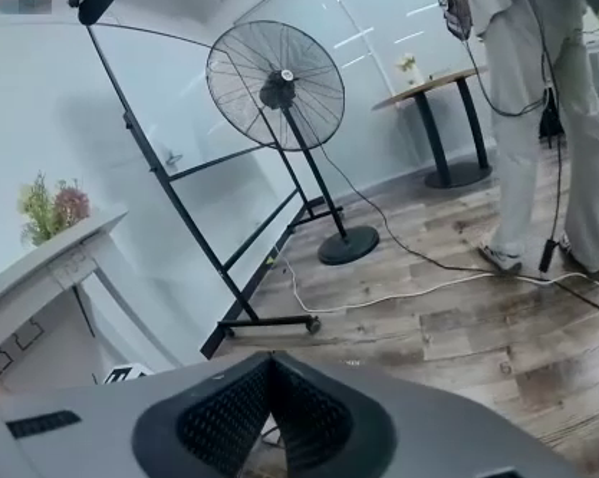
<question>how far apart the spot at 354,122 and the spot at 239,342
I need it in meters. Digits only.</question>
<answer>2.23</answer>
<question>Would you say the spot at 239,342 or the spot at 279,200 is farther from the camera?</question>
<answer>spot at 279,200</answer>
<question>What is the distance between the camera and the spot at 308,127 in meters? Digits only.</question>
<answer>1.13</answer>
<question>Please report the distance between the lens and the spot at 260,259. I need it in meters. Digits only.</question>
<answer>1.61</answer>
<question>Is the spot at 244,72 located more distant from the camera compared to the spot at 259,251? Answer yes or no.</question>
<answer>no</answer>
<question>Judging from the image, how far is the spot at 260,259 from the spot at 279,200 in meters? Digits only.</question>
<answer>0.74</answer>
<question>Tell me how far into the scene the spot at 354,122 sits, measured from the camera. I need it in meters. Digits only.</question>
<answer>2.10</answer>
